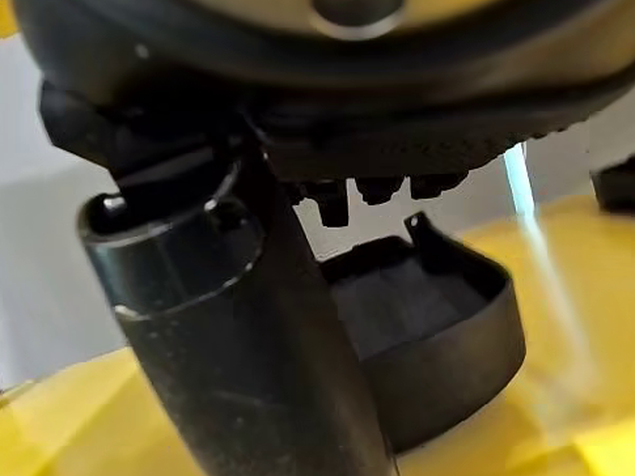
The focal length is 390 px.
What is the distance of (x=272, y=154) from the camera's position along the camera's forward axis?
0.070 meters

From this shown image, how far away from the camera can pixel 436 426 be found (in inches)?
4.49

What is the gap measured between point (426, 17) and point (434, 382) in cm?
9.3

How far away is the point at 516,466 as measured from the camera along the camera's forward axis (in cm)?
11.5

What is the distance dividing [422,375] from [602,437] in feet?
0.208

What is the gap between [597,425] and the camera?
11.9cm

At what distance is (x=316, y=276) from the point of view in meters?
0.066

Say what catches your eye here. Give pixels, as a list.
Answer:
- black moulded tray [441, 338]

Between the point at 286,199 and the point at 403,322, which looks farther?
the point at 403,322

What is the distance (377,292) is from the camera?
7.34 inches

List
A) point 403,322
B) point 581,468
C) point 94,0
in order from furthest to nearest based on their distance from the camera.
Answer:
1. point 403,322
2. point 581,468
3. point 94,0

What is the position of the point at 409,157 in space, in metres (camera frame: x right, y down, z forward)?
(0.017, -0.015, 0.073)

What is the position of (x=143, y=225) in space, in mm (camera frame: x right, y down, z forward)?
(-23, -2, 53)

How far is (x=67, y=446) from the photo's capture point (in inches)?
10.59

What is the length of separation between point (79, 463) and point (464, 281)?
24.7 cm

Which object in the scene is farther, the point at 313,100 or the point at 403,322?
the point at 403,322

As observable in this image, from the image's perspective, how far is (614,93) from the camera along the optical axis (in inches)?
2.36

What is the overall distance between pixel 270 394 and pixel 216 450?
0.045ft
